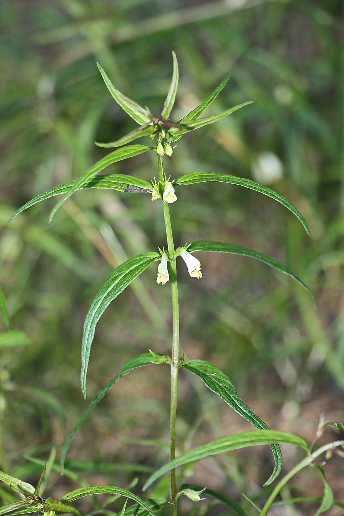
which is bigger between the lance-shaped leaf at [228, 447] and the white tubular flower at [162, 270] the lance-shaped leaf
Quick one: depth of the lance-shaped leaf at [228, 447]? about 209 millimeters
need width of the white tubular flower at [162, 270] about 4 millimeters
